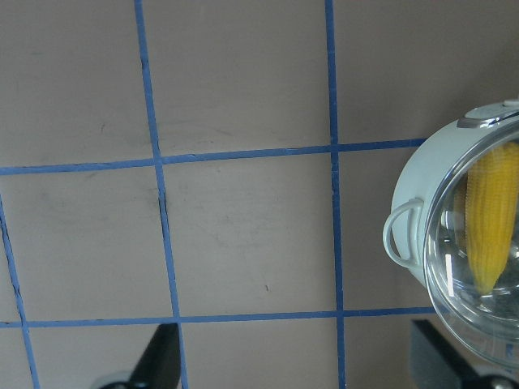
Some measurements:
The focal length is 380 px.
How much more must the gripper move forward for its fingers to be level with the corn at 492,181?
24.8 centimeters.
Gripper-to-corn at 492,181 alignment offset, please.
23.6 centimeters right and 4.7 centimeters up.
